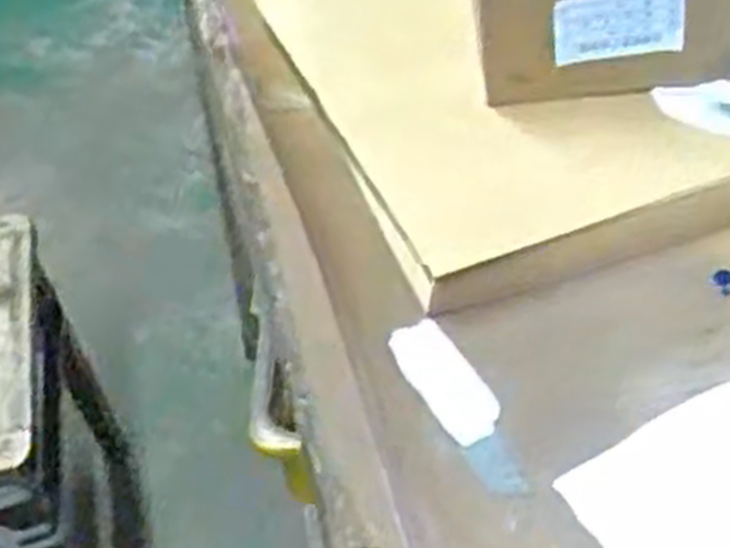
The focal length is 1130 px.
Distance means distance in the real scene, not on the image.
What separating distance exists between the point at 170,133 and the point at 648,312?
4.515 feet

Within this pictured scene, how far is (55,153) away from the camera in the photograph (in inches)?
78.88

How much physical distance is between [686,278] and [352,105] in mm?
235

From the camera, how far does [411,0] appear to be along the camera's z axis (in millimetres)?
761

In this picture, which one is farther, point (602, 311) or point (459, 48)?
point (459, 48)

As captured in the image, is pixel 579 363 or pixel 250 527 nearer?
pixel 579 363

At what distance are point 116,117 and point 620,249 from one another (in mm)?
1493

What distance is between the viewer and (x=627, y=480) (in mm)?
485

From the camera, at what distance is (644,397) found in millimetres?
507

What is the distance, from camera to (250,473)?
1509 millimetres

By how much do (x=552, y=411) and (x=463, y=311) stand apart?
0.075m

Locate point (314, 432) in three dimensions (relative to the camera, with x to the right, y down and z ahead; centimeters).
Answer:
(-2.4, 7.4, 52.9)

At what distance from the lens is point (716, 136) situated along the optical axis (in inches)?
23.39

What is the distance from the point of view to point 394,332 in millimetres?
548

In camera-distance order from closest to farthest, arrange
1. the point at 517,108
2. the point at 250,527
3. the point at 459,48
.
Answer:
1. the point at 517,108
2. the point at 459,48
3. the point at 250,527

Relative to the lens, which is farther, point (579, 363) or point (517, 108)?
point (517, 108)

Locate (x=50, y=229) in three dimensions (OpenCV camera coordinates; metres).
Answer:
(-0.537, -0.076, 1.951)

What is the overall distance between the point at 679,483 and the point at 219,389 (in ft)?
3.599

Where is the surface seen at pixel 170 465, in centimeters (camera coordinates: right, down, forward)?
(-26.5, 26.1, 154.8)

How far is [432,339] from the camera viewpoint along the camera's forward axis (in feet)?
1.809

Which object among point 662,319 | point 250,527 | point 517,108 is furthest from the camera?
point 250,527

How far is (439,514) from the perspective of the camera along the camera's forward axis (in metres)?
0.475

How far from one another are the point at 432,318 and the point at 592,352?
0.081m
